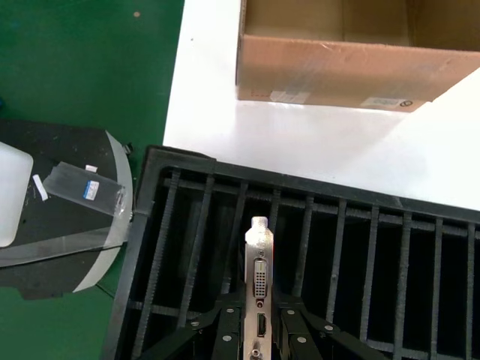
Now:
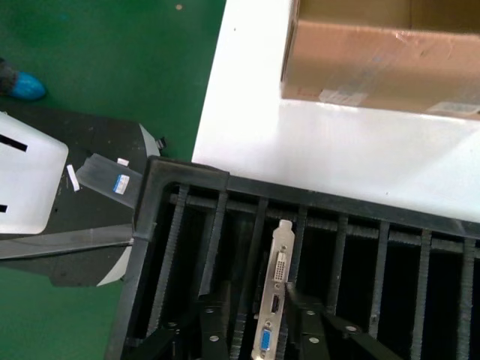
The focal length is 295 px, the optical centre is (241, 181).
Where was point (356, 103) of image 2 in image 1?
[302, 101]
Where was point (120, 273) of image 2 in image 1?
[95, 278]
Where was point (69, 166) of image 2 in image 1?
[35, 176]
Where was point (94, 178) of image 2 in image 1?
[63, 186]
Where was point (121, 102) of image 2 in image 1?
[83, 110]
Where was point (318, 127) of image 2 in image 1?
[271, 124]
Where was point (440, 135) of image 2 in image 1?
[373, 125]
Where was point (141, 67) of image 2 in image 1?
[102, 74]
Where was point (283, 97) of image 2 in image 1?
[238, 98]
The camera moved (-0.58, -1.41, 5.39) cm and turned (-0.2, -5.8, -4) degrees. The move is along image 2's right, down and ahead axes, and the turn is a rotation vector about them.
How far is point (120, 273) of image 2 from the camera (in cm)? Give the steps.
Match in image 1: (95, 278)
Lens distortion: small
Corrected for the turn = (95, 278) rotated by (0.2, 5.8, 4) degrees = (125, 264)
Shift in y = 264 − 273 = -9 px, too small to triangulate
Depth by eye ≈ 90.2 cm
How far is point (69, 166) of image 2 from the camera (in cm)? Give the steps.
Match in image 1: (35, 176)
Lens distortion: small
Corrected for the turn = (35, 176) rotated by (0.2, 5.8, 4) degrees = (77, 163)
Shift in x = 77 − 69 = 8 px, too small to triangulate
Depth by eye ≈ 89.2 cm
